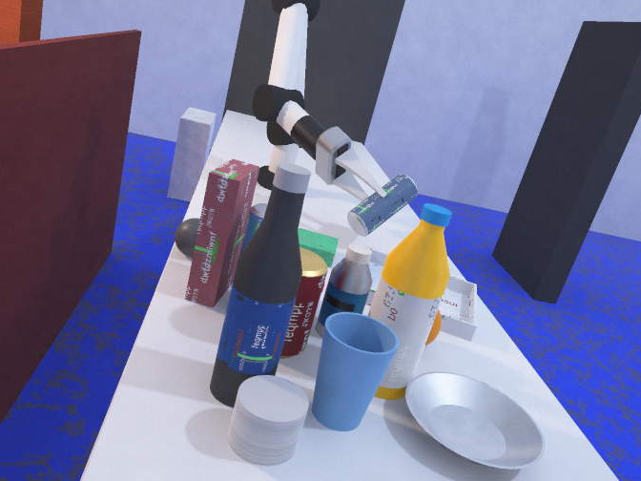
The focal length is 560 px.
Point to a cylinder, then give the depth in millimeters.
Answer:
(267, 420), 452 millimeters

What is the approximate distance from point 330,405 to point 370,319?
9.2 cm

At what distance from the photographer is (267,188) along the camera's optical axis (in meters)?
1.219

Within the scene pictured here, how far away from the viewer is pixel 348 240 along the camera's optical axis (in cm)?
104.3

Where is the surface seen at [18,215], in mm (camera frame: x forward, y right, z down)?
(1123, -601, -50)

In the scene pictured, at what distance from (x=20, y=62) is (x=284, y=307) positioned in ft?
2.558

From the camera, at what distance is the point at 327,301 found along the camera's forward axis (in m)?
0.677

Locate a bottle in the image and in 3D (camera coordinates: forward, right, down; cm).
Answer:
(347, 285), at (65.7, 3.2, 5.4)

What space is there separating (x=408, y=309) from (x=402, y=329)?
2.4cm

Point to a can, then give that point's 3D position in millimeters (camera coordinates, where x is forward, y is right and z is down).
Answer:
[383, 206], at (974, 112, -59)

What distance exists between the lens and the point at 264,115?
1.074m

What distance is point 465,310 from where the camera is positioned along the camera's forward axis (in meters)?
0.871

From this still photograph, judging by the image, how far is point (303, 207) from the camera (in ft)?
3.821

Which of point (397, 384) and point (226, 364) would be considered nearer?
point (226, 364)

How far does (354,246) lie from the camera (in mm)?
671

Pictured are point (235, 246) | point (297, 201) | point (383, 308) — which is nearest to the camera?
point (297, 201)

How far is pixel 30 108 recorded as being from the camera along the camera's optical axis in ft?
3.500

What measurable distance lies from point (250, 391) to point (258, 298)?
8.0 cm

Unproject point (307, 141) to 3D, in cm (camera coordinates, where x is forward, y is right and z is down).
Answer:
(104.3, -2.4, -18.5)
